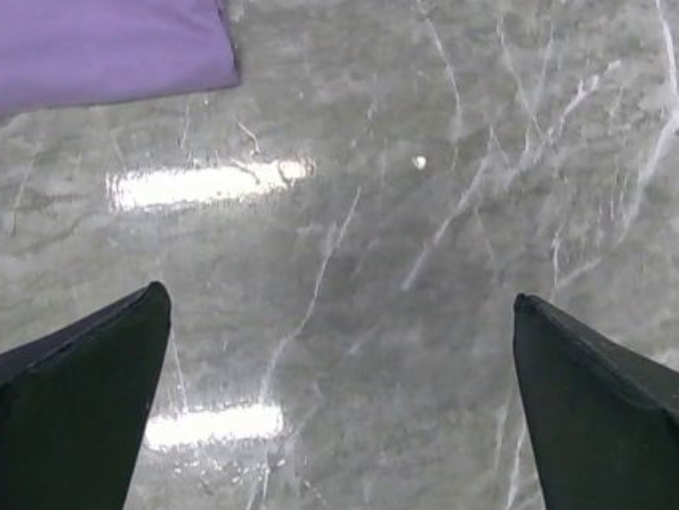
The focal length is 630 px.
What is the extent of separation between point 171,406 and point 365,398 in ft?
0.329

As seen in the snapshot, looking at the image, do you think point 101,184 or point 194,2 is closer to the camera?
point 194,2

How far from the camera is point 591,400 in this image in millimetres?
98

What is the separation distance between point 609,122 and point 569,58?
4.1 cm

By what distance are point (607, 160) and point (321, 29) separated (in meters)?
0.168

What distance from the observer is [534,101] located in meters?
0.327

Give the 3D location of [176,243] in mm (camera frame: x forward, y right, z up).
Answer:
(321, -83, 6)

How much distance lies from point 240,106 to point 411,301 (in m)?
0.134

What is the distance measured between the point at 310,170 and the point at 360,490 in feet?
0.565

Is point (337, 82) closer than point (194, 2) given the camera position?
No

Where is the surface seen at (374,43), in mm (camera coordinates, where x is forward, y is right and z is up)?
(319, 18, 109)

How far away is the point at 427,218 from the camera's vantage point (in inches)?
12.93

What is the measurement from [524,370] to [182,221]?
222 mm

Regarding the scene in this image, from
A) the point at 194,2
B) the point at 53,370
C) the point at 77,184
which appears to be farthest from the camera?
the point at 77,184

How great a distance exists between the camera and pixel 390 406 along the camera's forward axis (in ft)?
1.102

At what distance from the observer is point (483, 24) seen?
1.054ft

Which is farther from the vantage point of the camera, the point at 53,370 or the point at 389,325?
the point at 389,325

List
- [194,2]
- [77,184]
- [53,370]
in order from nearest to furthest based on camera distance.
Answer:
[53,370] < [194,2] < [77,184]

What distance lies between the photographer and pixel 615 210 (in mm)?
334

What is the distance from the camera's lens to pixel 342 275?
32.8 centimetres

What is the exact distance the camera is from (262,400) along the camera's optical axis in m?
0.331

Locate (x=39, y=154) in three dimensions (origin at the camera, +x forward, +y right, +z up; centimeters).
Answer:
(31.3, -14.9, 5.0)

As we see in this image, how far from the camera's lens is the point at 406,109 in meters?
0.323
